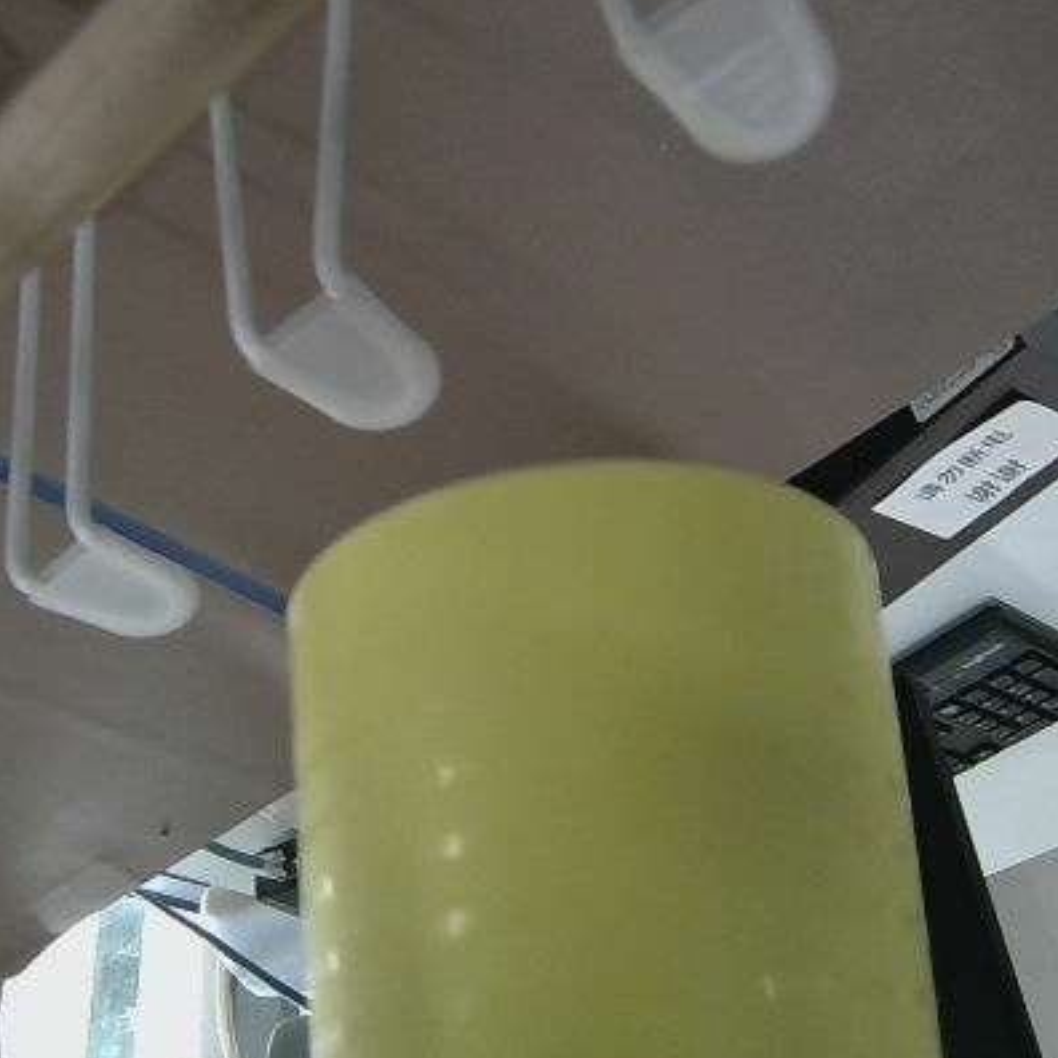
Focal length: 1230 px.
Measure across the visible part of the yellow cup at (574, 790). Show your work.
True size ≈ 6.4 cm
Edges: (298, 805), (904, 773)
Size in pixels = √((904 − 298)² + (805 − 773)²) = 607 px
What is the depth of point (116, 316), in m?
0.360
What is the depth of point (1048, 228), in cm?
37.6
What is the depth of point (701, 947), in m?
0.106
